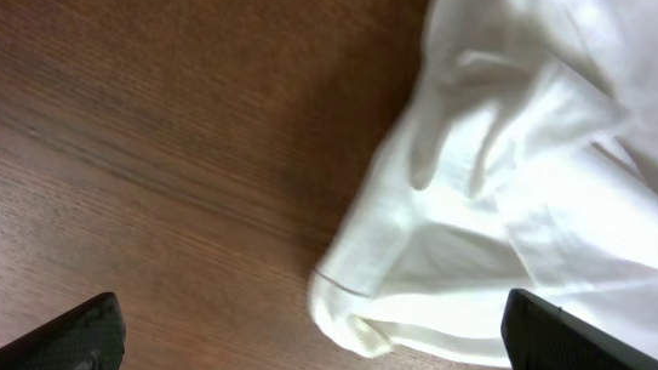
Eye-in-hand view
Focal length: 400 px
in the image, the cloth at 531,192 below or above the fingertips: above
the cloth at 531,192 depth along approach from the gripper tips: 7.7 cm
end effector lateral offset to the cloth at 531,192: right: 9.3 cm
